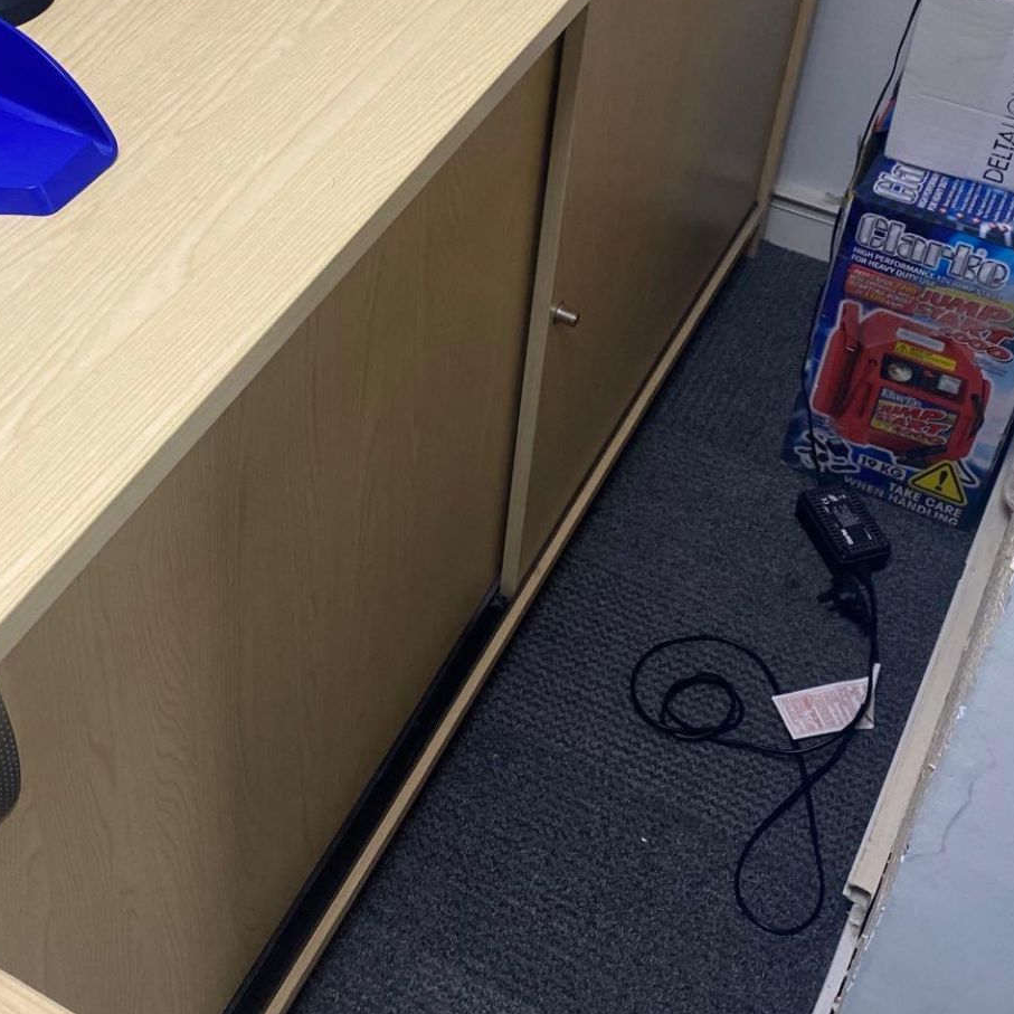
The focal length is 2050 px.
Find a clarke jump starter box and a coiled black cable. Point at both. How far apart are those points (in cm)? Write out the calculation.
Clarke jump starter box: at (927, 334), depth ≈ 183.4 cm
Coiled black cable: at (736, 714), depth ≈ 172.1 cm
Offset in the image plane ≈ 36.7 cm
Depth offset = 183.4 − 172.1 = 11.3 cm
Total distance = √(offset in the image plane² + depth offset²) = √(36.7² + 11.3²) = 38.4 cm
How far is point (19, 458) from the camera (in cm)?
97.5
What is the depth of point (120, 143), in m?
1.126
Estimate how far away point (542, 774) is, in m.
1.675
